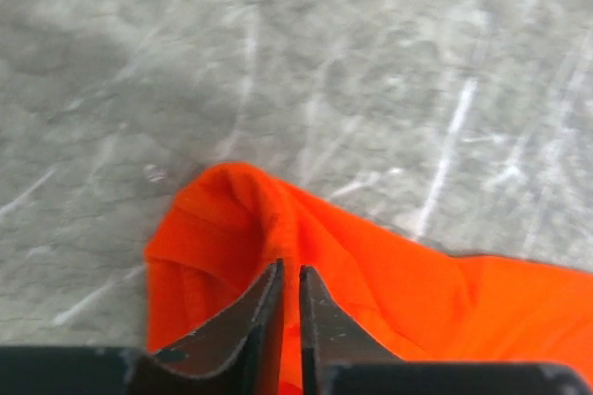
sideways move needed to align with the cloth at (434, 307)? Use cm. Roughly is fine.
8 centimeters right, approximately.
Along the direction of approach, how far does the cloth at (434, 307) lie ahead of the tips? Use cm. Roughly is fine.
I'd say 5 centimeters.
